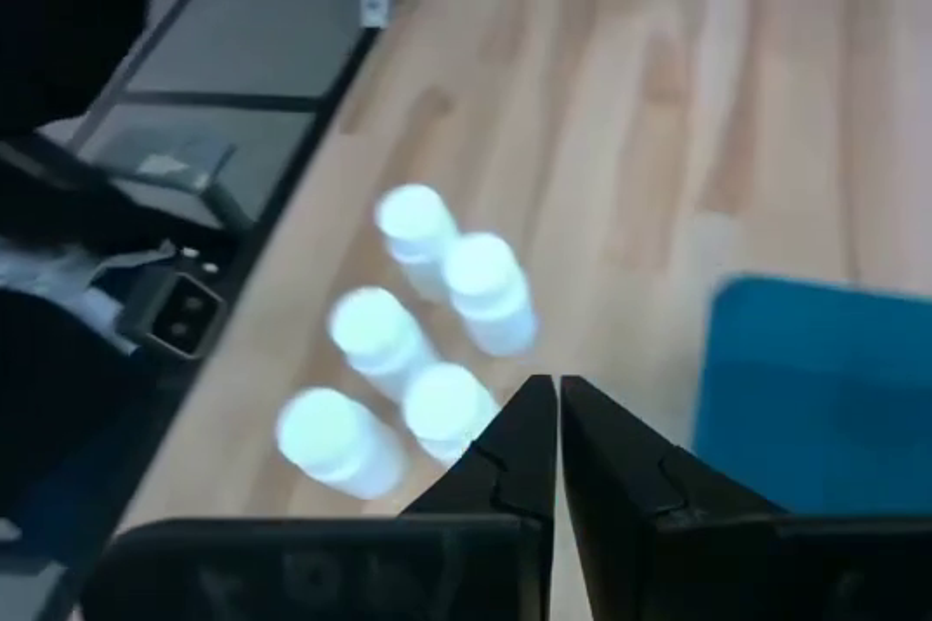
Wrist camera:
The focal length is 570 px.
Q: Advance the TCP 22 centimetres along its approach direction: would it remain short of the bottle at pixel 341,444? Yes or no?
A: no
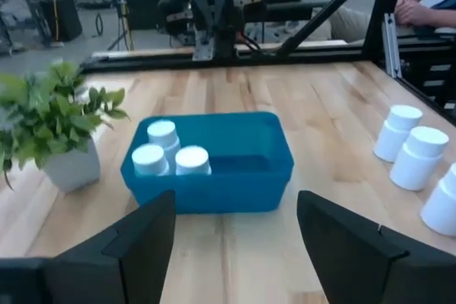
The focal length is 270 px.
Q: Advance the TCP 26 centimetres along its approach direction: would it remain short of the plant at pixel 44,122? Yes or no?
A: no
